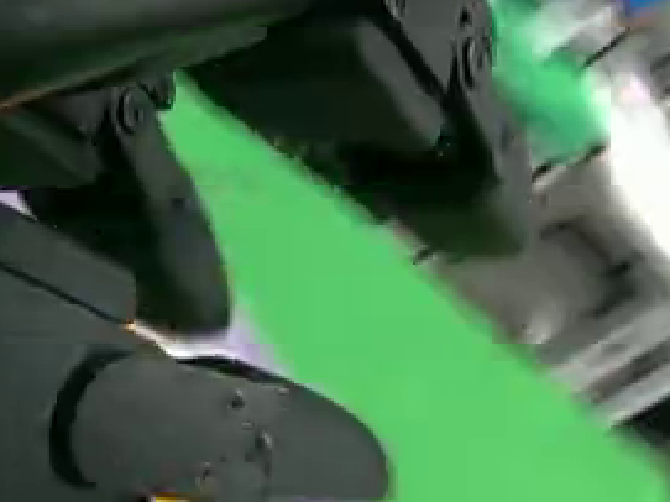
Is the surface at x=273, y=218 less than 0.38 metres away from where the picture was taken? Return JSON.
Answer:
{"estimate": false}
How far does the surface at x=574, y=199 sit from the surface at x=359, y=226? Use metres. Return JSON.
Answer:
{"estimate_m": 3.20}
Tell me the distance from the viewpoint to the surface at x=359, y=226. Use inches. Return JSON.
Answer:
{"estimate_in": 25}
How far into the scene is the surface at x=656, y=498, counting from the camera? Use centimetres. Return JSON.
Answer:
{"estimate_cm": 76}
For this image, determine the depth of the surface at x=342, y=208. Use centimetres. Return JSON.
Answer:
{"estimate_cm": 63}
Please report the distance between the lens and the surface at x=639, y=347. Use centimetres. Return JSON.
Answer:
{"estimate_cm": 139}
